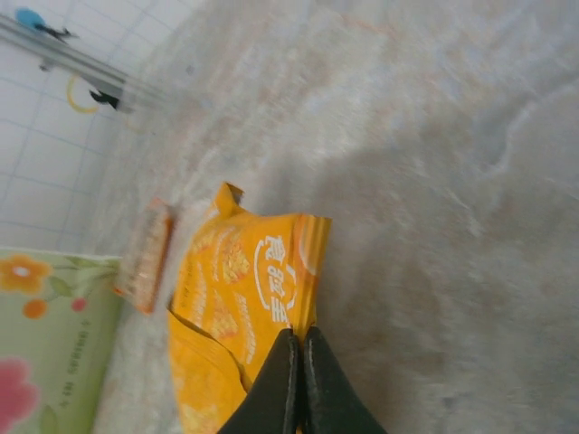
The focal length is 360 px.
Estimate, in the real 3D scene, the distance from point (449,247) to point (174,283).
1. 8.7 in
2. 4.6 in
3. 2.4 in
1
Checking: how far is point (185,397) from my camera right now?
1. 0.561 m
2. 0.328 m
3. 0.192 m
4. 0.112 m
3
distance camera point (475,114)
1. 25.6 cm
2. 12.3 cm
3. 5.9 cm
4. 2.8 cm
2
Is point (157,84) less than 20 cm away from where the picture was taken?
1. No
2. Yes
1
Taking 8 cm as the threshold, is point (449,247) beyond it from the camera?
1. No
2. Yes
2
